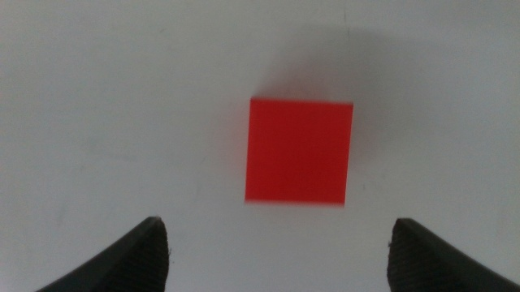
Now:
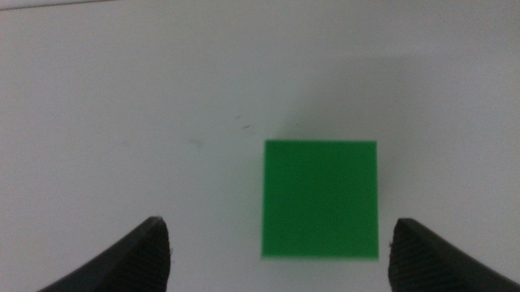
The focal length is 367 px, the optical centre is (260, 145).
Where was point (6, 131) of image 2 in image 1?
out of view
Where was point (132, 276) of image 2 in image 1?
on the gripper
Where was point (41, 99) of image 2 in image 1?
out of view
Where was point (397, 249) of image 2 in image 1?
on the gripper
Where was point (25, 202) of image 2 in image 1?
out of view
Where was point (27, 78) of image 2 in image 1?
out of view
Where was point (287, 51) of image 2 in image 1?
out of view
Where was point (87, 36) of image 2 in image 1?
out of view
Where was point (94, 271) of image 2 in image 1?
on the gripper
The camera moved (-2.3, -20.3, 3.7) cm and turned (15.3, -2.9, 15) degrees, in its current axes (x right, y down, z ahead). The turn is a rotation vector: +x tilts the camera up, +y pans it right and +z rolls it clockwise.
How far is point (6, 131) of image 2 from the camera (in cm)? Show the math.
In image 1: out of view, so can't triangulate
Depth ≈ 21.7 cm
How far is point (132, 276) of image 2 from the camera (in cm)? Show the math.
In image 1: it moves with the camera, so can't triangulate
Depth ≈ 9.0 cm
